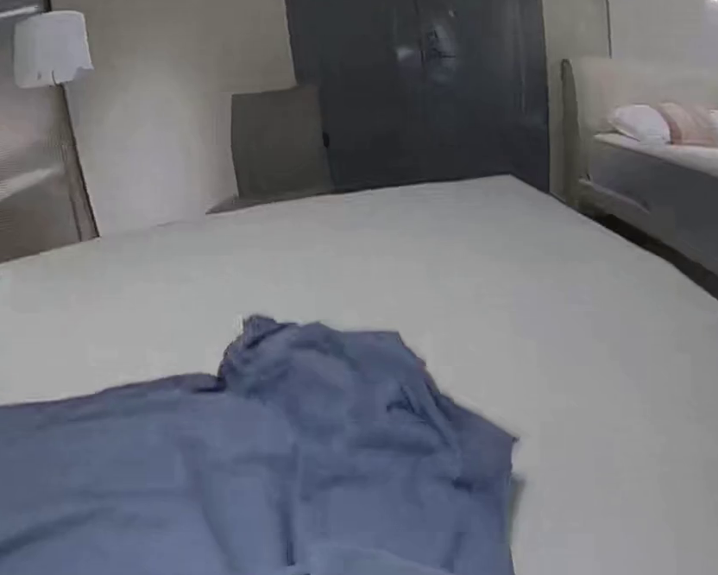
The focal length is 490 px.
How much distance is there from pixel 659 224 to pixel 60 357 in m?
2.211

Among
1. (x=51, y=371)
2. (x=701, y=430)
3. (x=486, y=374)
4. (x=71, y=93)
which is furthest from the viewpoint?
(x=71, y=93)

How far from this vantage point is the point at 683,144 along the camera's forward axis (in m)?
2.150

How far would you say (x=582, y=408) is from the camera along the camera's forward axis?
1.204 feet

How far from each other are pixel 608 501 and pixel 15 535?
0.440m

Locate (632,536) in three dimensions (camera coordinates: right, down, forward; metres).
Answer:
(0.170, 0.147, 0.243)

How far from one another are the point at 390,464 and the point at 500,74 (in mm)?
2846

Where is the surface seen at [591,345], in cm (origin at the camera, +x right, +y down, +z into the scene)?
(23.4, 5.3, 45.6)

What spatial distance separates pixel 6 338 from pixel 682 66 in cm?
359.8

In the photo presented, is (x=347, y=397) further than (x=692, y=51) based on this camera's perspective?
No

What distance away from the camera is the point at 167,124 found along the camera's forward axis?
2.622m

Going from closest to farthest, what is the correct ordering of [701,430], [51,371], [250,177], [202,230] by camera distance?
[701,430]
[51,371]
[202,230]
[250,177]

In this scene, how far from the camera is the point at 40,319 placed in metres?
0.746

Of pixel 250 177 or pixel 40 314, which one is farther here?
pixel 250 177

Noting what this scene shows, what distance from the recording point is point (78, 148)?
2588 millimetres

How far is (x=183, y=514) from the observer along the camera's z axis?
0.995 ft

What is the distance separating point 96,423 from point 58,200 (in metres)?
2.517

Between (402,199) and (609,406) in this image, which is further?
(402,199)

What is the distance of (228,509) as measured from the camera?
0.996 ft

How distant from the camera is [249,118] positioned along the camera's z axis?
191.4 cm

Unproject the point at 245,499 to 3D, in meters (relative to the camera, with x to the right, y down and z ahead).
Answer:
(-0.080, 0.144, 0.311)

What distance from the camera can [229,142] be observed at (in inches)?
106.36

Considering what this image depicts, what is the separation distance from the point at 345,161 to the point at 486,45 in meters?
1.076
